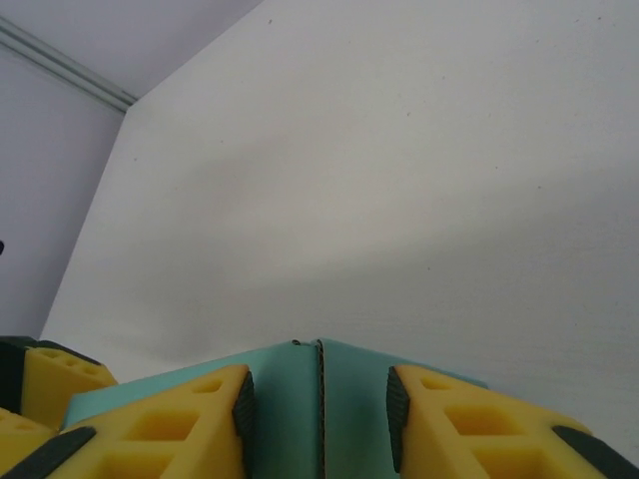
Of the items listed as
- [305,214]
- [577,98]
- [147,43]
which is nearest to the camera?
[577,98]

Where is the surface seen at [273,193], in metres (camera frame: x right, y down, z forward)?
(-0.038, -0.036, 0.307)

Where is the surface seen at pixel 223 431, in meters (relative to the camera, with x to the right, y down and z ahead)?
(-0.017, 0.034, 0.068)

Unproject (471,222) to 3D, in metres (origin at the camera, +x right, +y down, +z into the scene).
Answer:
(0.072, -0.008, 0.187)

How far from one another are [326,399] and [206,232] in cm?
28.3

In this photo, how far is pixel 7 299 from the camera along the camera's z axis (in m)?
0.579

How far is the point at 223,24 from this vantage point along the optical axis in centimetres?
53.6

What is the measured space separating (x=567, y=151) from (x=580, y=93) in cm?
2.9

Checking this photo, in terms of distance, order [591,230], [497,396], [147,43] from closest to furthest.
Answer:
[497,396] → [591,230] → [147,43]

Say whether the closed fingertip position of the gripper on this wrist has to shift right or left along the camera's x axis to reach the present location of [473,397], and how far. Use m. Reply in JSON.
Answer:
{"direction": "right", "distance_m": 0.028}

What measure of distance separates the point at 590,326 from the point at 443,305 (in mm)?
58

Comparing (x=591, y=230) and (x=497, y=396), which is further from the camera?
(x=591, y=230)

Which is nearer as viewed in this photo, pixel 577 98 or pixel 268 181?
pixel 577 98

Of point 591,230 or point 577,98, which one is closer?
point 591,230

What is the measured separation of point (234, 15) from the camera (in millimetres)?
517

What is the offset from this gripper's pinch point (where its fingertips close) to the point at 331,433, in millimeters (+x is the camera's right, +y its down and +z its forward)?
(2, 13, 3)

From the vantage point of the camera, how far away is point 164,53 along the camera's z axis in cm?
61.3

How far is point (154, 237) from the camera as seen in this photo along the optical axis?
43.3 cm

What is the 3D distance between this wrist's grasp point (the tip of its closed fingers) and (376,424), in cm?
2.9

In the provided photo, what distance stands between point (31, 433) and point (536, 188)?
25.1cm

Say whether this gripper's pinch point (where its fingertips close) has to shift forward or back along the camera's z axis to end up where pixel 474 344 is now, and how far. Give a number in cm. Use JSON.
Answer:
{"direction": "forward", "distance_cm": 7.2}

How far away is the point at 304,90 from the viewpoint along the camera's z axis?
1.090 feet

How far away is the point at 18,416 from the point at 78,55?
2.206 ft

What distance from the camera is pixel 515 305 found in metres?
0.160

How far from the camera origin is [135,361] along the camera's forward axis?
0.359 metres

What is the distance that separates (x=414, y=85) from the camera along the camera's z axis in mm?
245

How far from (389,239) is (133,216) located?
1.327ft
